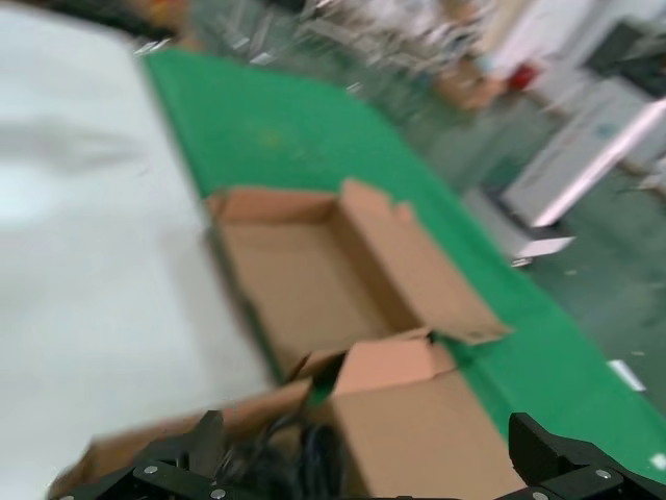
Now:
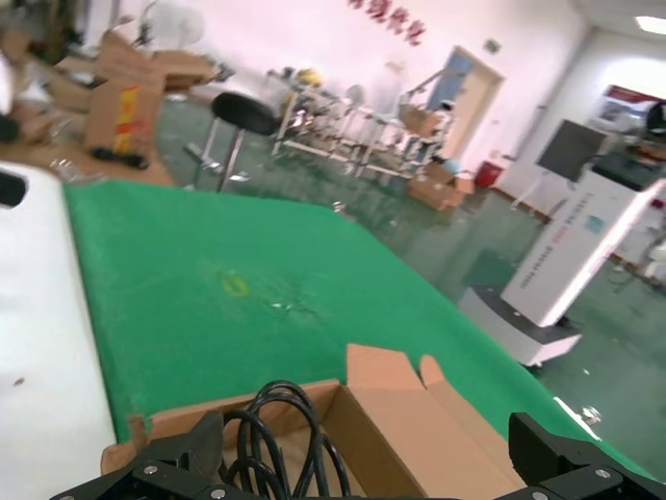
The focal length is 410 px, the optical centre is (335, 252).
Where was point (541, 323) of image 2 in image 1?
[535, 223]
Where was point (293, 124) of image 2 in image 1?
[321, 3]
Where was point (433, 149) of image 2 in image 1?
[468, 42]
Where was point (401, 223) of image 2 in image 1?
[423, 120]
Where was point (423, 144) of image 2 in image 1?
[458, 35]
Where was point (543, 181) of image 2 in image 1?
[585, 86]
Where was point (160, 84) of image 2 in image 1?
out of view
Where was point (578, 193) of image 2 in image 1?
[594, 98]
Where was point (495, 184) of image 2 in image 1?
[531, 87]
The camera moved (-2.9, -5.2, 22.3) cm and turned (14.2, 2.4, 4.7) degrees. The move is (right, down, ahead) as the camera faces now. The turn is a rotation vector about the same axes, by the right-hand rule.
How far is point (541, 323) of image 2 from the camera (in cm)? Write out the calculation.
Match in image 1: (535, 223)
Lens distortion: small
Without the rotation = (535, 223) rotated by (-14.2, -2.4, -4.7) degrees = (517, 309)
Disparity in x = 517 - 541 = -24 px
Pixels from centre = 517 - 335 = 182 px
Depth = (focal length · move right - pixels from centre · move ahead) / disparity = (410 · (-2.9) - 182 · 22.3) / (-24) = (-1189 - 4058.6) / (-24) = -5247.6 / (-24) = 218.7 cm
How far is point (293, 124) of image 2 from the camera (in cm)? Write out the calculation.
Match in image 1: (321, 3)
Lens distortion: small
Without the rotation = (321, 3) rotated by (-14.2, -2.4, -4.7) degrees = (292, 128)
Disparity in y = 128 - 124 = 4 px, too small to triangulate
Depth by eye ≈ 480.9 cm
